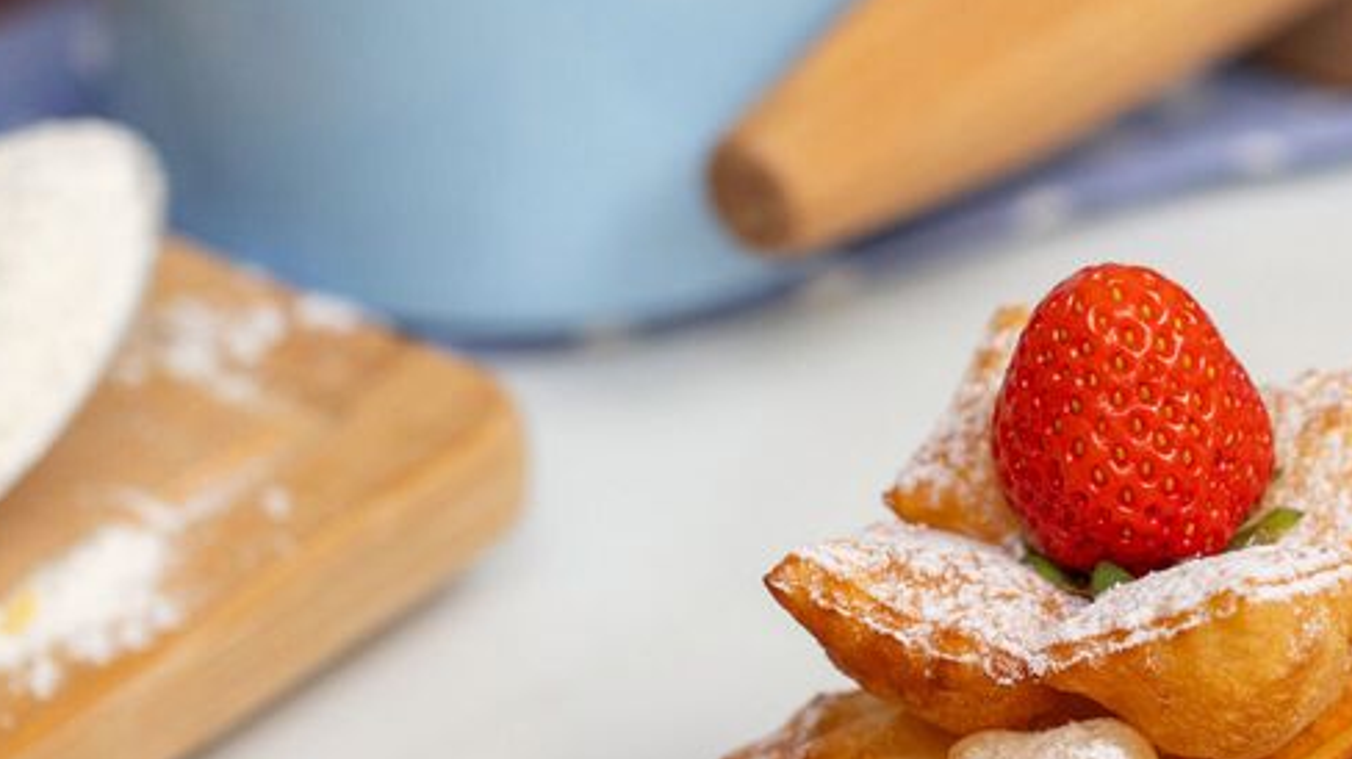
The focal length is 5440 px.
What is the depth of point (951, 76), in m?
0.71
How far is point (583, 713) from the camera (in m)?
0.66
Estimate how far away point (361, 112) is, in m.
0.70
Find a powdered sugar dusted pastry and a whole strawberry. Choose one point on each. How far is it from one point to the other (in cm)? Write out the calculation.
Powdered sugar dusted pastry: pixel (1167, 619), depth: about 53.0 cm
Whole strawberry: pixel (1128, 425), depth: about 54.1 cm
Gap across the image: about 2.0 cm
Depth gap = 54.1 - 53.0 = 1.1 cm
Straight-line distance = sqrt(gap across the image^2 + depth gap^2) = sqrt(2.0^2 + 1.1^2) = 2.3 cm
